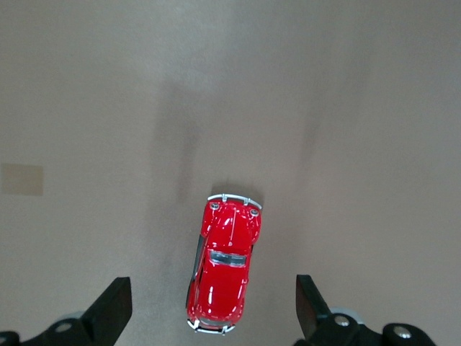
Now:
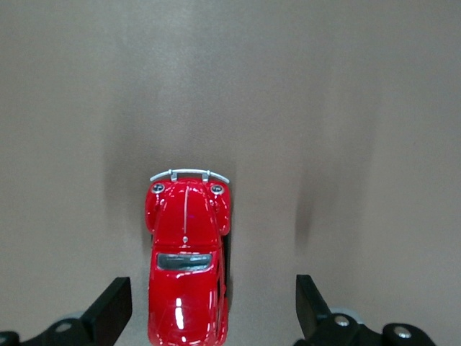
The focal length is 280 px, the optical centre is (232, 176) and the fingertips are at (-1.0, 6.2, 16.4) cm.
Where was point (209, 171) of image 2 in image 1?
[249, 199]
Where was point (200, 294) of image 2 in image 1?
[235, 283]
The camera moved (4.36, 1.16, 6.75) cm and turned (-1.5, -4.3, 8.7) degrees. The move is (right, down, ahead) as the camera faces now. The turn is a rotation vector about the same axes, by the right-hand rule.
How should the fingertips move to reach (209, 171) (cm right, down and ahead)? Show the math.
Match in image 1: (249, 199)
Lens distortion: small
Without the rotation = (249, 199) rotated by (1.5, 4.3, -8.7) degrees = (273, 187)
Parallax in x = 273 - 209 = 64 px
Pixels from centre = 273 - 232 = 41 px
Depth = (focal length × move right - pixels from centre × move ahead) / parallax = (280 × 4.36 - 41 × 6.75) / 64 = (1220.8 - 276.75) / 64 = 944.05 / 64 = 14.8 cm
Right of the camera = (x - centre x) × depth / focal length = (209 - 232) × 14.8 / 280 = -1.2 cm
Down from the camera = (y - centre y) × depth / focal length = (171 - 176) × 14.8 / 280 = -0.3 cm
Offset = (right, down, depth) - fingertips = (-1.2, -0.3, 14.8) - (-1.0, 6.2, 16.4) = (-0.2, -6.5, -1.6) cm
Between the fingers? no
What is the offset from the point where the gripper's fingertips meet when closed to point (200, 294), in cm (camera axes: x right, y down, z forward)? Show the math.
Match in image 1: (235, 283)
Lens distortion: small
Without the rotation = (235, 283) rotated by (1.5, 4.3, -8.7) degrees = (271, 272)
Parallax in x = 271 - 200 = 71 px
Pixels from centre = 271 - 232 = 39 px
Depth = (focal length × move right - pixels from centre × move ahead) / parallax = (280 × 4.36 - 39 × 6.75) / 71 = (1220.8 - 263.25) / 71 = 957.55 / 71 = 13.5 cm
Right of the camera = (x - centre x) × depth / focal length = (200 - 232) × 13.5 / 280 = -1.5 cm
Down from the camera = (y - centre y) × depth / focal length = (294 - 176) × 13.5 / 280 = 5.7 cm
Offset = (right, down, depth) - fingertips = (-1.5, 5.7, 13.5) - (-1.0, 6.2, 16.4) = (-0.5, -0.5, -2.9) cm
Between the fingers? maybe
